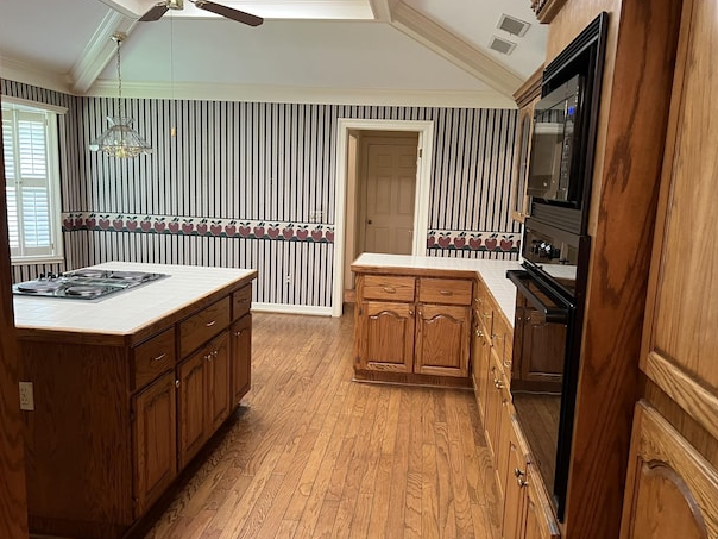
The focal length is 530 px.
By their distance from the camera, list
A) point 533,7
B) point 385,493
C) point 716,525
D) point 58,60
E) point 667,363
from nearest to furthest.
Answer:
point 716,525 → point 667,363 → point 533,7 → point 385,493 → point 58,60

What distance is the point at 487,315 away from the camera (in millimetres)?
3076

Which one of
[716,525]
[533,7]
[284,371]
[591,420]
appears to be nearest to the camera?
[716,525]

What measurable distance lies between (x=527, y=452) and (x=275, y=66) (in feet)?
15.1

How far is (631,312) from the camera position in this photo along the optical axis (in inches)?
43.2

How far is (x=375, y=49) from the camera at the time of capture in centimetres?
484

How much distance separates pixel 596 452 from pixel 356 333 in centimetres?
281

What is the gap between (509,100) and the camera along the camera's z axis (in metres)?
5.26

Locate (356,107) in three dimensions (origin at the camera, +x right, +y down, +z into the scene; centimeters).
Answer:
(-3, -169, 558)

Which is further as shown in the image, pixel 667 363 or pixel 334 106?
pixel 334 106

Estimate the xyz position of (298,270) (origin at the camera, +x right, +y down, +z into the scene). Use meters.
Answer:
(-0.67, 0.01, 5.94)

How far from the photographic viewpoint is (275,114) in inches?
224

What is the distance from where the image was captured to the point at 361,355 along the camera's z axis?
392cm

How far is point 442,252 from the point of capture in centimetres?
571

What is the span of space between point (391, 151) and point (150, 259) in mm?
3302

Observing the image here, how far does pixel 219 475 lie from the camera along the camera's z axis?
268cm

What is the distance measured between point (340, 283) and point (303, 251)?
0.54 m

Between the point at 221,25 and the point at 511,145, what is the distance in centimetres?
300

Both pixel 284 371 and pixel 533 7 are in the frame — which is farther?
pixel 284 371

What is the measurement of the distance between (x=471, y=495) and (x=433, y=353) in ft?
4.43

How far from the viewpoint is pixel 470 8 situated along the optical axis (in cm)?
345

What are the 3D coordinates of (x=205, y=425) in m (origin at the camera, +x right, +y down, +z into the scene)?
(-0.78, 0.79, 2.71)

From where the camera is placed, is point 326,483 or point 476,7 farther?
point 476,7
